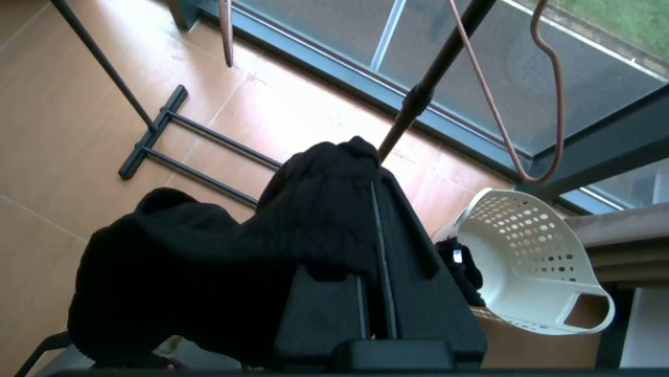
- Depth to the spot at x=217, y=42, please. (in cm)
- 134.9 cm.
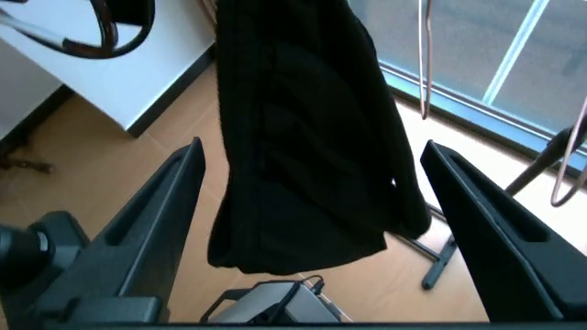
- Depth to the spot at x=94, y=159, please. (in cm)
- 175.9 cm.
